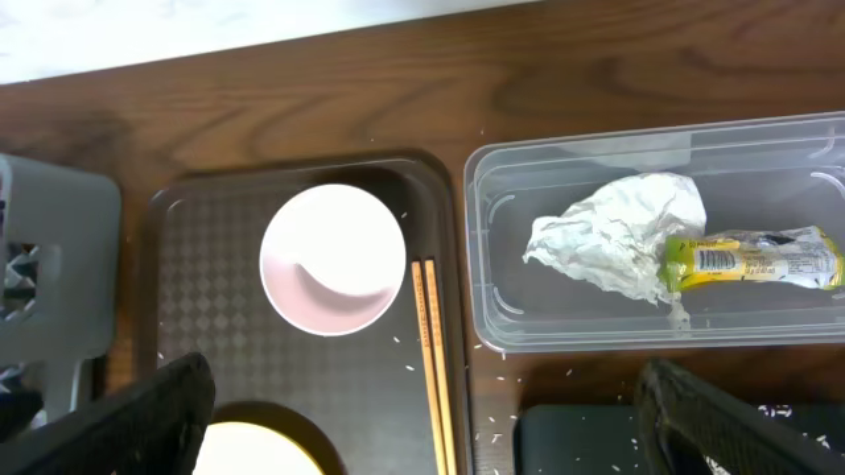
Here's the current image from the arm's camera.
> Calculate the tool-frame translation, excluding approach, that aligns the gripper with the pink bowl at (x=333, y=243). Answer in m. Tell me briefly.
Shift 0.077m left and 0.092m down.
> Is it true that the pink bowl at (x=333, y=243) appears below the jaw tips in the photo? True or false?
False.
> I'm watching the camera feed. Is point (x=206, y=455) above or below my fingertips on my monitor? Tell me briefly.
In the shot, point (x=206, y=455) is below the fingertips.
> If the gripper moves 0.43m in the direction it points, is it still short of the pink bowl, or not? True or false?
False.
